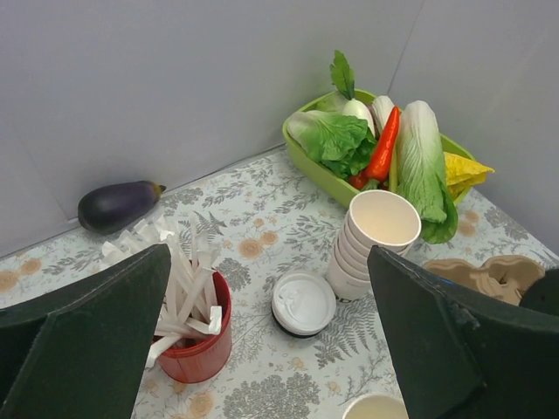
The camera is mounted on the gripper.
1. In this wrist-camera shot, is the white lid located at (303, 298) to the right or the left of the red cup located at (193, 364)?
right
2. Tell me whether the white lid located at (303, 298) needs to go down or up in the image to reach the red cup located at (193, 364).
down
3. In the robot's view, is the white lid located at (303, 298) narrower than 4.2 centimetres? Answer yes or no.
no
